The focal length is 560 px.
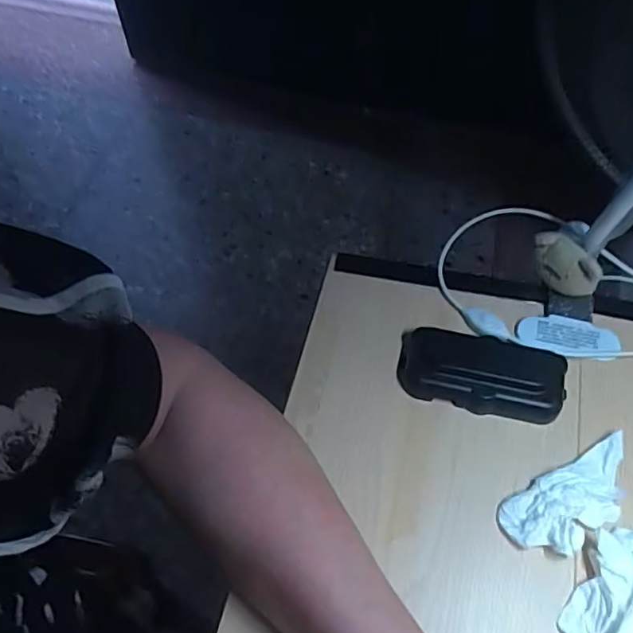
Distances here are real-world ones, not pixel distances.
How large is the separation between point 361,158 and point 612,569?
1378 millimetres

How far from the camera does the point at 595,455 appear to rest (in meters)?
0.340

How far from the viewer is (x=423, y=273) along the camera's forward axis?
0.432m

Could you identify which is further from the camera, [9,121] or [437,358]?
[9,121]

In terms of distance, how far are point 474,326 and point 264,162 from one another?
1.225m

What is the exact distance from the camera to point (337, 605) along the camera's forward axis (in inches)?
9.68

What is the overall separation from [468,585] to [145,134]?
1.455 meters

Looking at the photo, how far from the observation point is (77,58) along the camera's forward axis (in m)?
1.662

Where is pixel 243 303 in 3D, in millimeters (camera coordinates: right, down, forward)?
(-166, -25, 1331)

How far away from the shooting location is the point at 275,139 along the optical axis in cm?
162.4

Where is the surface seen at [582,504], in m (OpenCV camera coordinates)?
(0.160, 0.113, 0.318)

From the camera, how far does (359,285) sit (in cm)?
43.3

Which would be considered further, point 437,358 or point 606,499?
point 437,358

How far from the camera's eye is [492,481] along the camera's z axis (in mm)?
340

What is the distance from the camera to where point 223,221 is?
4.736 feet

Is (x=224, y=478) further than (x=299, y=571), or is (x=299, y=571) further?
(x=224, y=478)

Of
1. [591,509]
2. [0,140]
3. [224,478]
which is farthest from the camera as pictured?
[0,140]

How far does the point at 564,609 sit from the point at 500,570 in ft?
0.133

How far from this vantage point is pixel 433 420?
0.372 metres

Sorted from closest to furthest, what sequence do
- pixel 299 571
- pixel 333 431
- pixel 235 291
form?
pixel 299 571
pixel 333 431
pixel 235 291

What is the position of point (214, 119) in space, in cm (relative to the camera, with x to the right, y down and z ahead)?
(-27.4, -53.5, 163.5)

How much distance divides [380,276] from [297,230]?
92.2cm

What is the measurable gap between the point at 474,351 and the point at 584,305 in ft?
0.317
